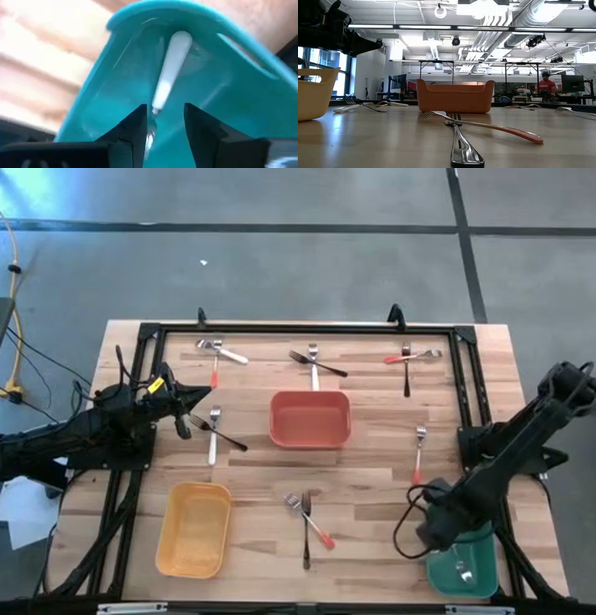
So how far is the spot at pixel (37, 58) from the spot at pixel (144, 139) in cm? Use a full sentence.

Going straight from the spot at pixel (37, 58) to the spot at pixel (144, 139) covers 14.3 cm.

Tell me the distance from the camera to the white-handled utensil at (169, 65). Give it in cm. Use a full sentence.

The picture puts the white-handled utensil at (169, 65) at a depth of 14.9 cm.

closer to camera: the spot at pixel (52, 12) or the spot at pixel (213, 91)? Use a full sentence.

When the spot at pixel (52, 12) and the spot at pixel (213, 91) are compared by distance to the camera, the closer is the spot at pixel (52, 12).

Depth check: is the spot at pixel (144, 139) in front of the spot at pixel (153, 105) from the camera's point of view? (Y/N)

Y

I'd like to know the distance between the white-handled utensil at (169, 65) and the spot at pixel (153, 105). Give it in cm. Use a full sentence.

In the real scene, the white-handled utensil at (169, 65) and the spot at pixel (153, 105) are separated by 5.2 cm, point to point.

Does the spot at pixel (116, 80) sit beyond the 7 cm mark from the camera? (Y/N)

Y

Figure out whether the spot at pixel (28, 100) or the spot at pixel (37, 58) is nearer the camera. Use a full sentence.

Between the spot at pixel (37, 58) and the spot at pixel (28, 100), the one more in the foreground is the spot at pixel (37, 58).

